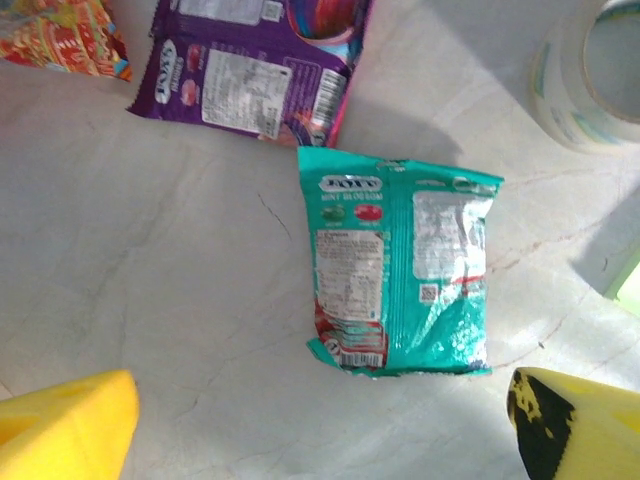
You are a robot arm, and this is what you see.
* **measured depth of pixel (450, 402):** 0.293 m
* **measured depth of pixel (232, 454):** 0.322 m
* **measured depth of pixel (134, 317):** 0.325 m
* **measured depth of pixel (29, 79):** 0.322 m
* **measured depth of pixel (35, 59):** 0.255 m
